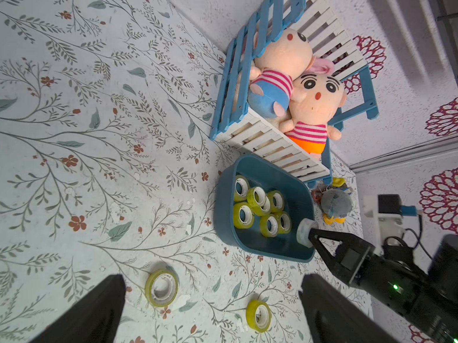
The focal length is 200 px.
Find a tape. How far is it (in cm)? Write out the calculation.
Pixel: (160, 287)
Opposite edges: (145, 284), (177, 292)
Size in pixels = sqrt((177 - 145)^2 + (292 - 284)^2) = 33 px
Real size ≈ 4.7 cm
Distance from the camera = focal length * real size / size in pixels = 200 * 4.7 / 33 = 28.5 cm
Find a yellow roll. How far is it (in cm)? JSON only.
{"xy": [258, 312], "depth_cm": 37.9}
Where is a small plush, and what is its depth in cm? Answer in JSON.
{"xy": [288, 58], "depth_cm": 39.2}
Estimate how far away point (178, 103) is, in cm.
37.8
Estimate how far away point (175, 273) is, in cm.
30.5
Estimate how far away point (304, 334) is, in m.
0.44
